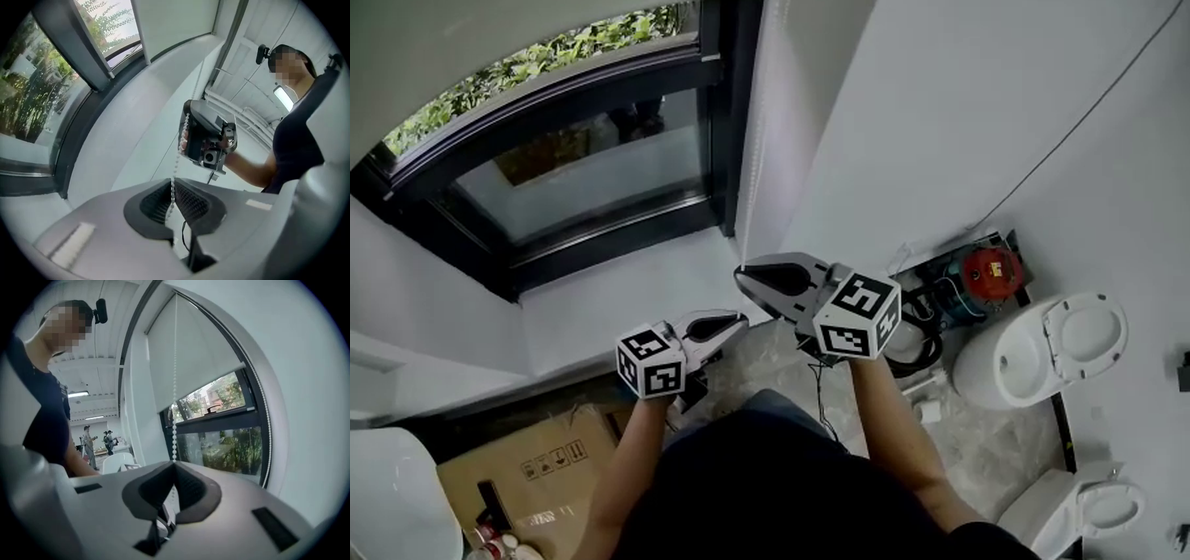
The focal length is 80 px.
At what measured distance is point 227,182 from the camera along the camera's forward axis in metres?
1.672

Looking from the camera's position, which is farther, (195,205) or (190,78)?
(190,78)

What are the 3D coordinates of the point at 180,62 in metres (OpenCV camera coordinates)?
(0.039, -0.397, 0.342)

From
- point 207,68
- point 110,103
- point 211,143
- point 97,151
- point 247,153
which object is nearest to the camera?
point 211,143

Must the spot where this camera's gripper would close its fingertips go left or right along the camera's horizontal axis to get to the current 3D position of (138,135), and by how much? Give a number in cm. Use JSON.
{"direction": "left", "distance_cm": 11.7}

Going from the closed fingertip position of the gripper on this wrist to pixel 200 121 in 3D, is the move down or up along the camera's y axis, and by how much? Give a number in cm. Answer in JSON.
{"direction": "up", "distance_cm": 8.2}

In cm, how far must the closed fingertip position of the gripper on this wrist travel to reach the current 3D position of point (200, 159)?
9.7

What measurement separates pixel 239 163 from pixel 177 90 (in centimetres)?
33.9

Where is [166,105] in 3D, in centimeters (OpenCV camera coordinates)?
(-2.4, -12.4, 29.8)

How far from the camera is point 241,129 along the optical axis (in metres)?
1.951

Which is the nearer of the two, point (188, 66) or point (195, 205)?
point (195, 205)

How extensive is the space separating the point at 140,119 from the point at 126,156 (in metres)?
0.130

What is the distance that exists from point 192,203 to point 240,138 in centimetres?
257.5

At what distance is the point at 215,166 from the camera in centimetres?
16.5

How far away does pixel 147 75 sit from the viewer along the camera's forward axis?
0.321 metres

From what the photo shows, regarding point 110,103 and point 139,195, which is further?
point 110,103

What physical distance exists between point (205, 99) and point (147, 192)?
2.484 meters

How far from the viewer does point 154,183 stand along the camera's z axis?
0.087 m

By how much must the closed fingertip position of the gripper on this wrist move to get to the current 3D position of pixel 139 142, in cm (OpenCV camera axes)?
(-11.6, -4.3, 14.5)

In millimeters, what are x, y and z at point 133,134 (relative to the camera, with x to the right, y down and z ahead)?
(-127, -14, 250)

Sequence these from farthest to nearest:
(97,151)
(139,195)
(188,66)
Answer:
(188,66) > (97,151) > (139,195)

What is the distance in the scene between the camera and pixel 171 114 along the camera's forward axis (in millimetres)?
408

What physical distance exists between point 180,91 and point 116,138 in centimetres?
32.3

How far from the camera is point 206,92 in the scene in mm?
1691

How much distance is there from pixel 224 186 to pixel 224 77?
99.41 inches

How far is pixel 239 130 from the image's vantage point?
1.944 metres

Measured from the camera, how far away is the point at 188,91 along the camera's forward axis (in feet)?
1.479
